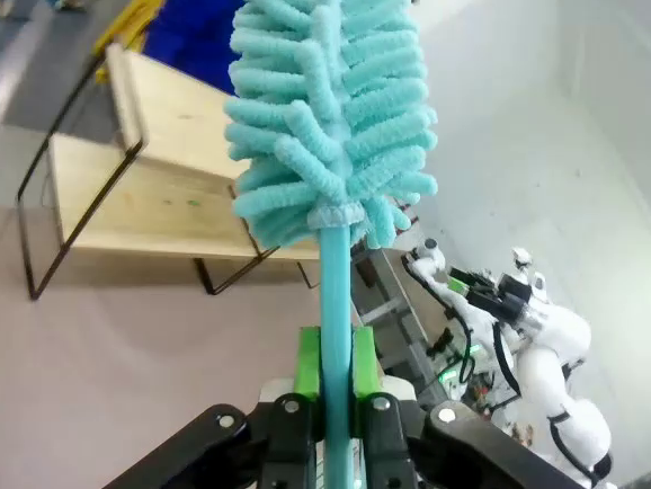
Check whether the distance from the camera to the fluffy teal duster at pixel (323, 106) exceeds 0.05 meters. Answer yes or no. Yes.
Check whether the distance from the camera to the point at (187, 115) exceeds 0.3 meters. Answer yes or no. Yes.
Check whether the distance from the camera to the point at (454, 104) exceeds 5.5 meters. Answer yes or no. No.
Check whether the distance from the camera to the point at (383, 32) exceeds 0.17 meters. Answer yes or no. No.
Check whether the distance from the camera to the point at (623, 398) exceeds 1 meter. Answer yes or no. Yes.
